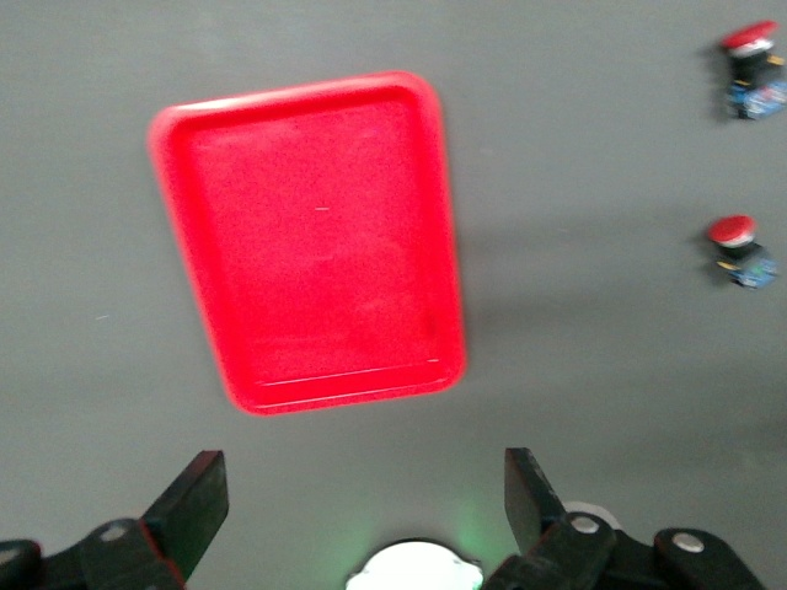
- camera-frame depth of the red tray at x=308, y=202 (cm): 48.3
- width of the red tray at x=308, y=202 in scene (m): 0.271
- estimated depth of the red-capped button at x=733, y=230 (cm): 48.7
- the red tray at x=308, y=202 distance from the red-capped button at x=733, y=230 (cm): 43.8
